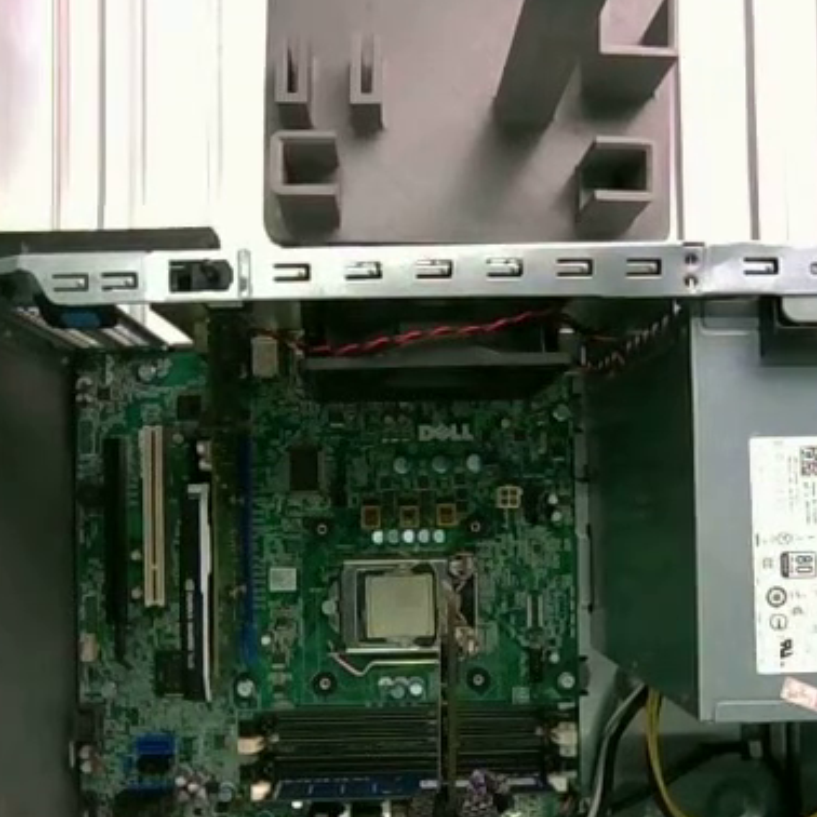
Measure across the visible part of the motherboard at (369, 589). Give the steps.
Actual size ~ 24.3 cm
Edge pixels: (80, 591), (575, 588)
Size in pixels = sqrt((575 - 80)**2 + (591 - 588)**2) = 495 px
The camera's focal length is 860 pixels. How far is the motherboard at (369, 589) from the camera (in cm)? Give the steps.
Distance = focal length * actual size / size in pixels = 860 * 24.3 / 495 = 42.2 cm
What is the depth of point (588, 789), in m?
0.421
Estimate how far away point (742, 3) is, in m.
0.443
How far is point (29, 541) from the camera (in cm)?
37.1
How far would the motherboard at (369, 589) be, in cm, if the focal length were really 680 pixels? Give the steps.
Distance = focal length * actual size / size in pixels = 680 * 24.3 / 495 = 33.4 cm
